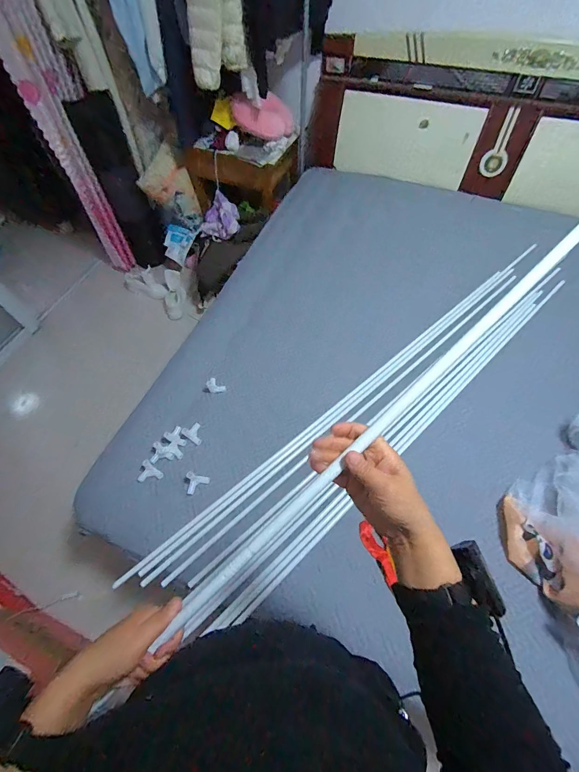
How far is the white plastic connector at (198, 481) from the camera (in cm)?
94.7
